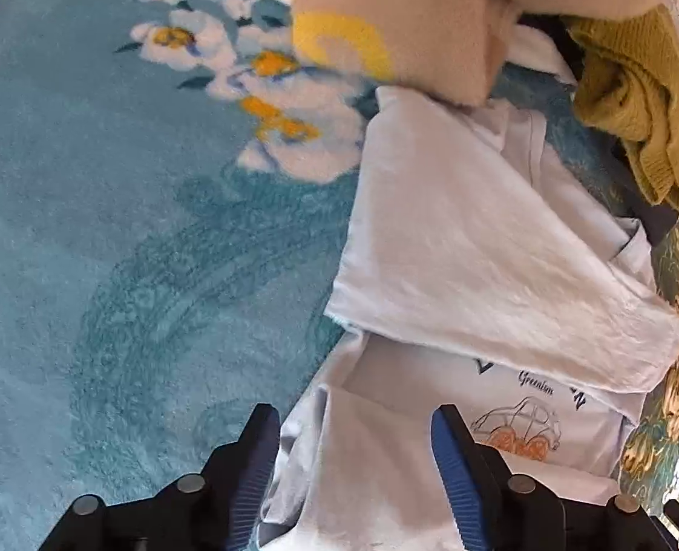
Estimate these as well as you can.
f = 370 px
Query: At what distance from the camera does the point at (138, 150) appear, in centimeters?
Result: Maybe 18.9 centimeters.
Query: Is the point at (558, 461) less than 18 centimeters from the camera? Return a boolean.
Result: False
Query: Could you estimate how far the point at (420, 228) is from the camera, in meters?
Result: 0.214 meters, roughly.
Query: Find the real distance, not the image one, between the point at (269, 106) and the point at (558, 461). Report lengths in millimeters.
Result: Approximately 342 millimeters.
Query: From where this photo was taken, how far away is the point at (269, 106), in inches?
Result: I'd say 8.5 inches.
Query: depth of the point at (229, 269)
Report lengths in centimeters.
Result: Roughly 20.4 centimeters.
